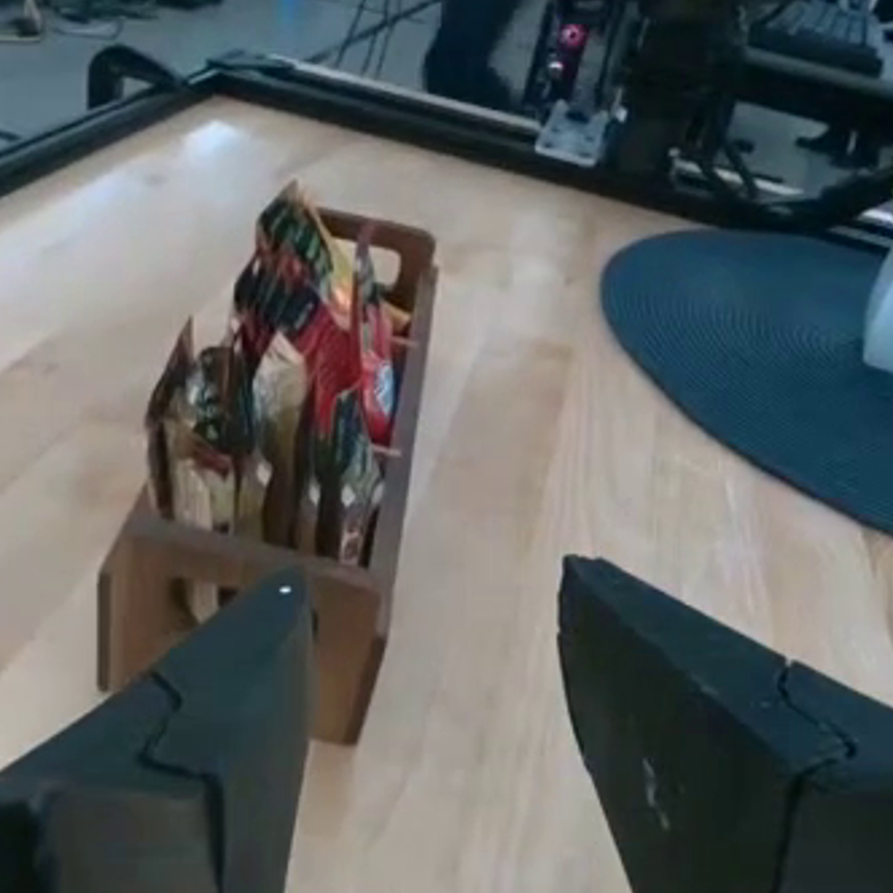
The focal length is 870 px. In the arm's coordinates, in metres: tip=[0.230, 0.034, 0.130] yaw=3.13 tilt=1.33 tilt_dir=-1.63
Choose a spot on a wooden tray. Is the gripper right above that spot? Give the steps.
Wooden tray: at (165, 552)
Spot straight below the gripper: below the image
Offset right in the image ~ -0.043 m
Offset up in the image ~ 0.089 m
Image right, in the arm's axes = (cos(yaw), sin(yaw)) = (cos(3.13), sin(3.13)) = (-1.000, 0.012)
Image up, in the arm's axes = (-sin(yaw), cos(yaw)) = (-0.012, -1.000)
Move = offset right * image right + offset up * image up = -0.043 * (-1.000, 0.012) + 0.089 * (-0.012, -1.000) = (0.042, -0.090) m
Goal = tip + move = (0.230, 0.034) + (0.042, -0.090) = (0.272, -0.056) m
Length of the move = sqrt(0.042**2 + (-0.090)**2) = 0.099 m
Lined up (within 0.02 m)? 0.099 >= 0.02, so no
